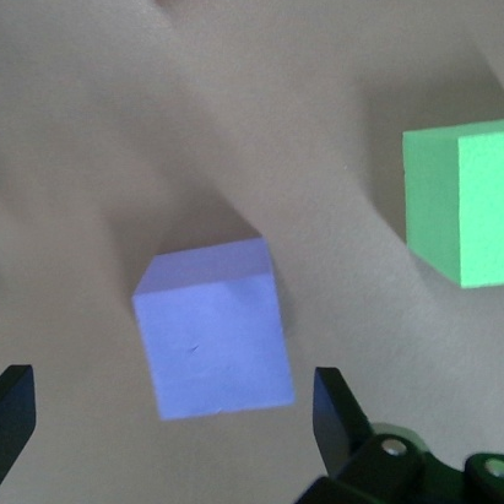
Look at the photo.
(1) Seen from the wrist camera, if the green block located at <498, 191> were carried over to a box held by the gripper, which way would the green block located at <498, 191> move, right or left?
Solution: Left
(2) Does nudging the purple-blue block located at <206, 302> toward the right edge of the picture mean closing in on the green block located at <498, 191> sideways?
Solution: Yes
